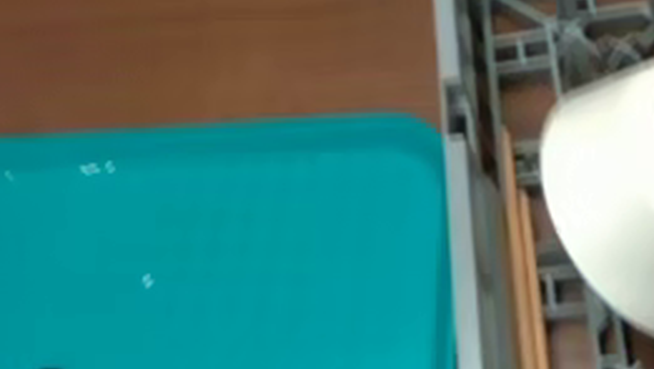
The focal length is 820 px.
Question: Camera distance of the spot at [555, 367]? Give it in millimetres. Just the number.
Answer: 375

Question: How far back from the lens is the spot at [31, 8]? Give it in millimetres. Just the number.
Answer: 630

Question: I'd like to know which is nearer the camera: the spot at [261, 111] or the spot at [464, 274].
Answer: spot at [464, 274]

